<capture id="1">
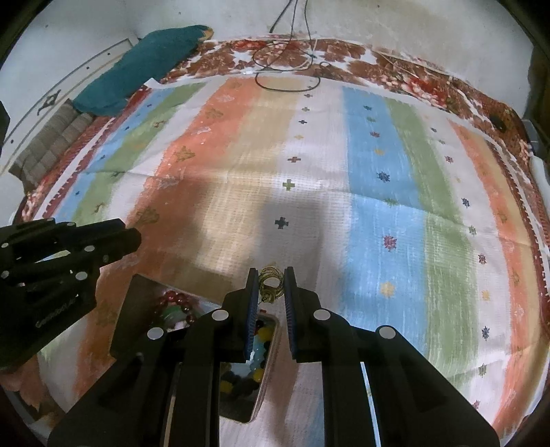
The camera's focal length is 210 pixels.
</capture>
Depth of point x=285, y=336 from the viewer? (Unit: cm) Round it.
19 cm
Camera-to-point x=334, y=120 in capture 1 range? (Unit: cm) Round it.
36 cm
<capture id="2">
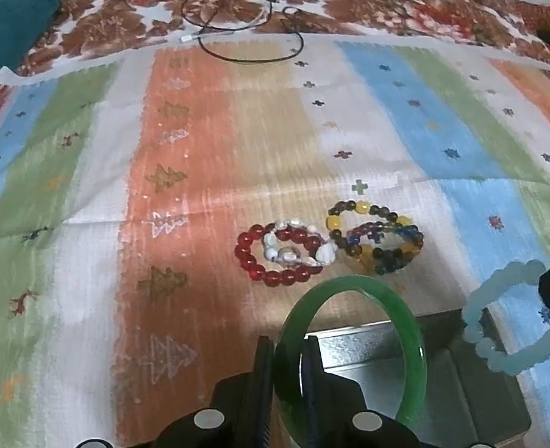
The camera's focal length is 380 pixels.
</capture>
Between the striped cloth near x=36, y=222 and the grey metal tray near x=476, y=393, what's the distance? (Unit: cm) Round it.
42 cm
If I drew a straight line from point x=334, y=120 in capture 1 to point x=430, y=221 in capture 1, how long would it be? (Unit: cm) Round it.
26 cm
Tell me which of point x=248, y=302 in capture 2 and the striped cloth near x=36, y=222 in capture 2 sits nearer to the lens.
point x=248, y=302 in capture 2
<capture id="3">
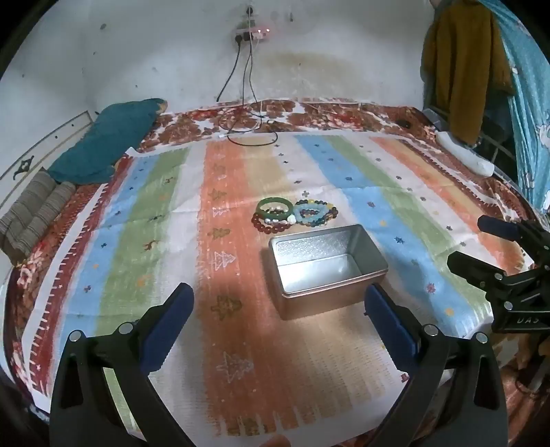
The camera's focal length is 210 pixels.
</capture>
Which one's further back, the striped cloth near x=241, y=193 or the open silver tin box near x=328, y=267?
the striped cloth
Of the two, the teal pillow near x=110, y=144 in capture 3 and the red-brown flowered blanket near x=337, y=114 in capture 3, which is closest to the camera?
the teal pillow
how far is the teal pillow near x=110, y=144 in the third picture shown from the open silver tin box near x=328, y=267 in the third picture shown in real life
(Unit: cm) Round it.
85 cm
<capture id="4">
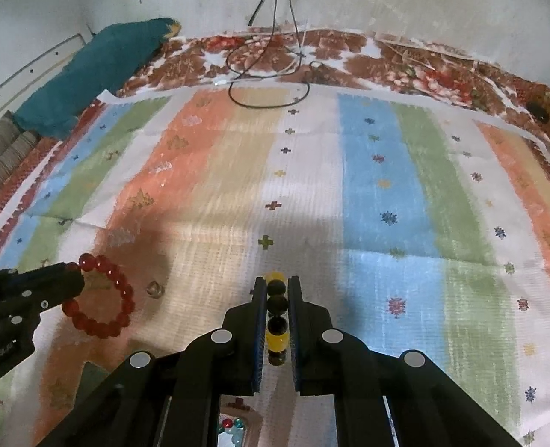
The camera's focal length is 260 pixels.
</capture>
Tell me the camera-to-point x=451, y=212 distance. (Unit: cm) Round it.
30 cm
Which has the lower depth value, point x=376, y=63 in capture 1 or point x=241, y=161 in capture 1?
point x=241, y=161 in capture 1
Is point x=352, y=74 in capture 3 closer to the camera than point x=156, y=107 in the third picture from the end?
no
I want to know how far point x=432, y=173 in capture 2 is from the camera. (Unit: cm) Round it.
39 cm
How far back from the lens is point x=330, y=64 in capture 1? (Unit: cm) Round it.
52 cm
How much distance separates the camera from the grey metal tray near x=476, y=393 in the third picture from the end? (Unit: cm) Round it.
21 cm
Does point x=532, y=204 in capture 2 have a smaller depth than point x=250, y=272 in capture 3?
no
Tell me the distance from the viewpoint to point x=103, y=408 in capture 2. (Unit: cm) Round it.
22 cm
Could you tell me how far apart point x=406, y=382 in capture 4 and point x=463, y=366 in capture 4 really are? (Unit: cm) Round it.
22 cm
